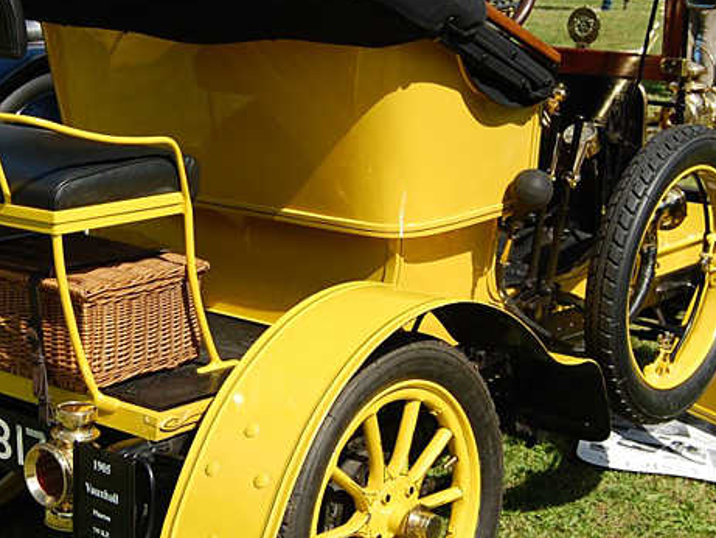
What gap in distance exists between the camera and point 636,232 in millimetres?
3299

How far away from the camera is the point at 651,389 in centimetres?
356

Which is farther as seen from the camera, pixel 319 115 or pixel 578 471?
pixel 578 471

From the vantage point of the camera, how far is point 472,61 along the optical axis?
2.97m

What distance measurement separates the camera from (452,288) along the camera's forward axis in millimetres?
3298

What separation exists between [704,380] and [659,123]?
866 mm

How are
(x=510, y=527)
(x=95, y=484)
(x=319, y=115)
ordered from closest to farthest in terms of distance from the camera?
1. (x=95, y=484)
2. (x=319, y=115)
3. (x=510, y=527)

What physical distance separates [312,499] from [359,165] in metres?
0.85

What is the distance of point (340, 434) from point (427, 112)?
33.8 inches

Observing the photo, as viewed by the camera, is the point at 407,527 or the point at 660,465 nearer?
the point at 407,527

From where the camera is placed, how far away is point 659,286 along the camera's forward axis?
404 cm

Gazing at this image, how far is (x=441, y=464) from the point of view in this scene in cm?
365

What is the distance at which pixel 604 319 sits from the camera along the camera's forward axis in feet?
10.9

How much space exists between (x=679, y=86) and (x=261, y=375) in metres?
2.03

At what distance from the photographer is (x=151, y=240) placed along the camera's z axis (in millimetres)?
3433

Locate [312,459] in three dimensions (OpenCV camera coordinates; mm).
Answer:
(-94, 388, 2478)

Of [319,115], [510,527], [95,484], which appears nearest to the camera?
[95,484]

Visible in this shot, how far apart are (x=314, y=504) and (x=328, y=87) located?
982mm

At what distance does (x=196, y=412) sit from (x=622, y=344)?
1.31 metres

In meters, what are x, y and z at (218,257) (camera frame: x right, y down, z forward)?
(-0.39, -0.03, 3.33)

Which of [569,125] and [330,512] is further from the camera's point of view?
[569,125]

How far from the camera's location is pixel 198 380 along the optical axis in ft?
9.05

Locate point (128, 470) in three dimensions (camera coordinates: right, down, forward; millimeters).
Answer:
(-456, 399, 2367)
